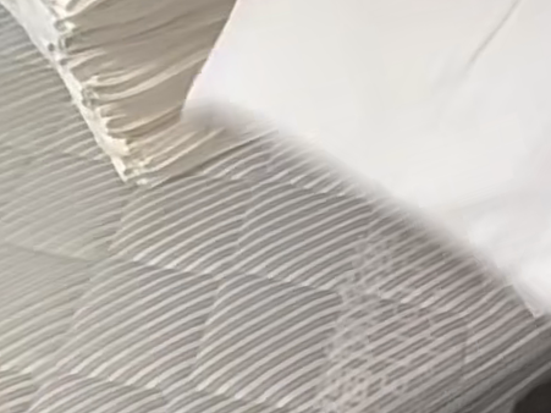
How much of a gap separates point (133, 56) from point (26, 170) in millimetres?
191

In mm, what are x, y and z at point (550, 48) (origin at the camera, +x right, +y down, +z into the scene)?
(129, -75, 347)

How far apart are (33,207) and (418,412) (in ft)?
1.237

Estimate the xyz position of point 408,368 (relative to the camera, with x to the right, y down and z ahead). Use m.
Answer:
(0.099, 0.119, 0.562)

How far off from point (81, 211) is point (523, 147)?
0.460m

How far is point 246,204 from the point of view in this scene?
27.23 inches

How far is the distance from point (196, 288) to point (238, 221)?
0.071 meters

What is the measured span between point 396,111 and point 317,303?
278 millimetres

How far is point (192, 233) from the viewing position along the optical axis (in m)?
0.683

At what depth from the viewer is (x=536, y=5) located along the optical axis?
355 millimetres

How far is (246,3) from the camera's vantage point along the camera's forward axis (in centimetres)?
42.6

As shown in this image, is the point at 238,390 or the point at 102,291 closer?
the point at 238,390

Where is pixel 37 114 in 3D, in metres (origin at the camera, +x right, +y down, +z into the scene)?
(-0.211, -0.086, 0.796)

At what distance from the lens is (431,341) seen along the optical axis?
0.577 m

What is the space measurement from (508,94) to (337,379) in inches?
11.08

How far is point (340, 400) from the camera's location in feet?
1.811

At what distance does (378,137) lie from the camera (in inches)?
14.35

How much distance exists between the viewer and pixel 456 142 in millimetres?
356

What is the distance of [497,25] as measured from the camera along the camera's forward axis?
14.18 inches
